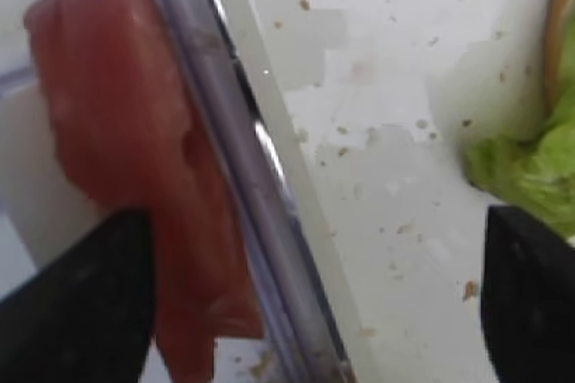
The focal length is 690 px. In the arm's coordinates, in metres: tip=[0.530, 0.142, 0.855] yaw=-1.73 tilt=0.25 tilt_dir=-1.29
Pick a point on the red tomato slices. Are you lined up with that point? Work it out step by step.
Red tomato slices: at (124, 147)
Spot straight below the gripper: (256, 130)
Error right in the image ≈ -0.032 m
Error up in the image ≈ 0.018 m, ignoring height (the point only appears below the landing spot because of the viewpoint)
Image right, in the arm's axes = (cos(yaw), sin(yaw)) = (cos(-1.73), sin(-1.73)) = (-0.159, -0.987)
Image up, in the arm's axes = (-sin(yaw), cos(yaw)) = (0.987, -0.159)
Move = error right × image right + error up × image up = -0.032 × (-0.159, -0.987) + 0.018 × (0.987, -0.159) = (0.023, 0.029) m
Target = tip + move = (0.530, 0.142) + (0.023, 0.029) = (0.553, 0.171) m
Length of the move = √(0.023² + 0.029²) = 0.037 m
Lined up (within 0.02 m)? 0.037 ≥ 0.02, so no
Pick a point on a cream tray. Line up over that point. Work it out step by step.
Cream tray: at (349, 124)
Spot straight below the gripper: (256, 130)
Error right in the image ≈ 0.026 m
Error up in the image ≈ -0.001 m
Image right, in the arm's axes = (cos(yaw), sin(yaw)) = (cos(-1.73), sin(-1.73)) = (-0.159, -0.987)
Image up, in the arm's axes = (-sin(yaw), cos(yaw)) = (0.987, -0.159)
Move = error right × image right + error up × image up = 0.026 × (-0.159, -0.987) + (-0.001) × (0.987, -0.159) = (-0.005, -0.026) m
Target = tip + move = (0.530, 0.142) + (-0.005, -0.026) = (0.525, 0.116) m
Length of the move = √((-0.005)² + (-0.026)²) = 0.026 m
Lined up already (within 0.02 m)? 0.026 ≥ 0.02, so no
